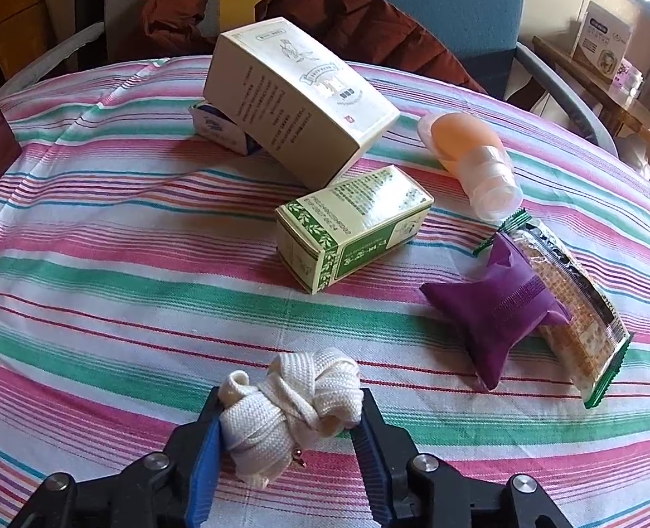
Input: Give me the range from the camera to the point at (261,43).
Output: 15.0 centimeters
Input: Please tell me whether the point at (193,30) or the knotted white strap at (292,413) is farther from the camera.
Output: the point at (193,30)
Input: how far between the point at (412,393) and the point at (406,301)
Output: 4.3 centimeters
Input: Please give distance of the point at (38,186) from the knotted white strap at (292,413).
Output: 24.5 centimeters
Input: Need to know the nearer one: the point at (377,420) or the point at (412,393).
Output: the point at (377,420)
Input: For this image, is the camera closer to the point at (406,301) or not, when compared with the point at (38,186)?
Output: yes
